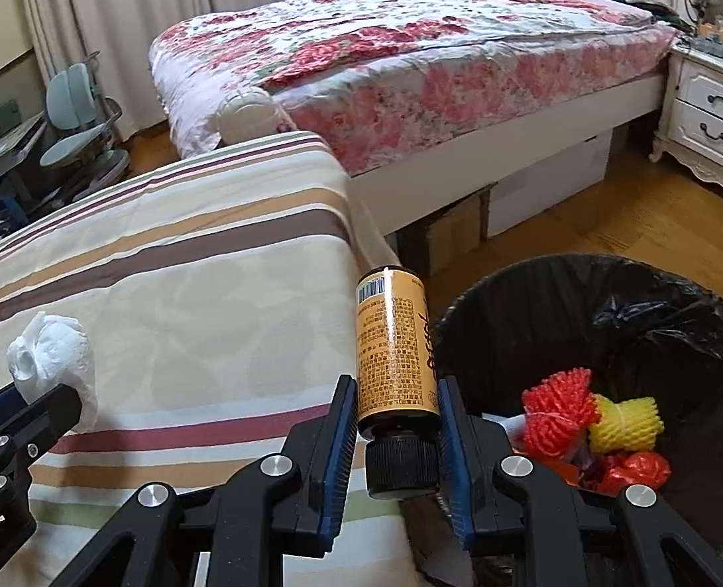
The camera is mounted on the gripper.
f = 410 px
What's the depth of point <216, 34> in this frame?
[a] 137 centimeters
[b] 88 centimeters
[a]
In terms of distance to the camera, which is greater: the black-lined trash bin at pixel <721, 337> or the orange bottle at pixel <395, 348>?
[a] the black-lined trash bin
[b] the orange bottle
[a]
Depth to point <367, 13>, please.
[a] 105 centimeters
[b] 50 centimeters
[a]
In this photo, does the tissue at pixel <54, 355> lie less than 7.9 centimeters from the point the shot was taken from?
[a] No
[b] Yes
[a]
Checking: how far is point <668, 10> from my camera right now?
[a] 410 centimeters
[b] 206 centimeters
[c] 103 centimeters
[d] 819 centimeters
[c]
